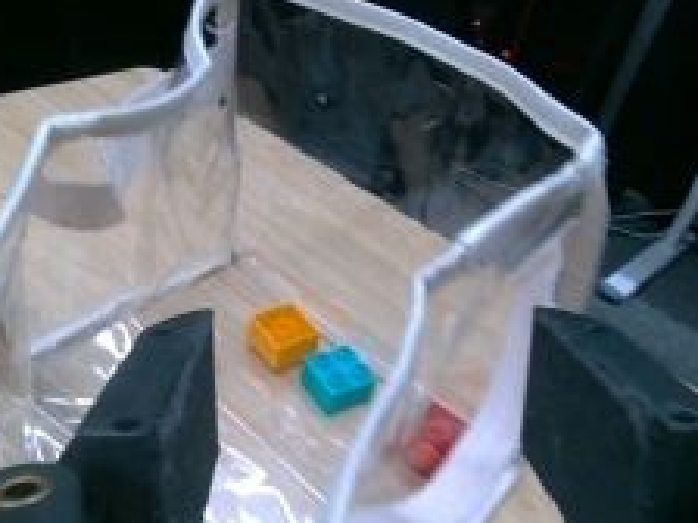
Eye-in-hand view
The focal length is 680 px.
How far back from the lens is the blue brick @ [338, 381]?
38.2 cm
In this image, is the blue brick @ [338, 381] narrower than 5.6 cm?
Yes
